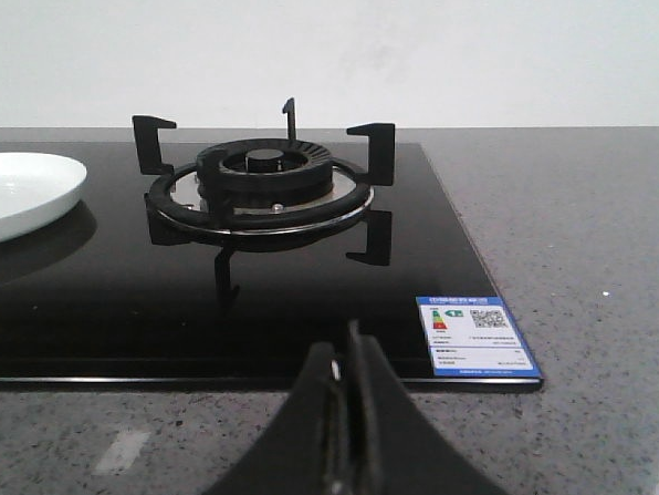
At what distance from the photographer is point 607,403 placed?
0.231 m

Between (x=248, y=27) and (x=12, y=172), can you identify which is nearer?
(x=12, y=172)

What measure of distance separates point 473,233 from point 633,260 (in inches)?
3.98

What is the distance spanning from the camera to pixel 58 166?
1.592 feet

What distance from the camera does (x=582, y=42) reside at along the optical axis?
2.199 feet

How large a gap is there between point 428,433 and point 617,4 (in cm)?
73.7

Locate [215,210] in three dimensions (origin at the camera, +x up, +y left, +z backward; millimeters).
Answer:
(25, 79, -377)

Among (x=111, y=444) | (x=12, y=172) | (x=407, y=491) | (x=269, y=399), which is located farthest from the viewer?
(x=12, y=172)

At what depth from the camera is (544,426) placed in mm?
218

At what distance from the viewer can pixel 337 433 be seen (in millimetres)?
90

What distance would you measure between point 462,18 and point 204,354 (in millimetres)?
564

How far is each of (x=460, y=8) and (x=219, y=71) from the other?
305 mm

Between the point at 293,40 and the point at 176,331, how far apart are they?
49.3cm

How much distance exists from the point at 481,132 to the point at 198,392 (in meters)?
0.540

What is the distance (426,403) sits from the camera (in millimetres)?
230

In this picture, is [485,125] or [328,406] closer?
[328,406]

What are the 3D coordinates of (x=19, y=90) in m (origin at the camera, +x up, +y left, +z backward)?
(0.197, 0.389, -0.688)

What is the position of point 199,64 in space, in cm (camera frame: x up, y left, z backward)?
(22.7, 16.2, -67.7)

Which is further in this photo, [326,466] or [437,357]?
[437,357]

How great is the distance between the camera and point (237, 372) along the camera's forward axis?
0.244 metres

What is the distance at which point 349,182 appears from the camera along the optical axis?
44.6cm

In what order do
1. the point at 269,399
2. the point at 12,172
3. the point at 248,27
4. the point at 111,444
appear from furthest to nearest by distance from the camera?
the point at 248,27 > the point at 12,172 > the point at 269,399 > the point at 111,444

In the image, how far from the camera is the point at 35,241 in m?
0.366
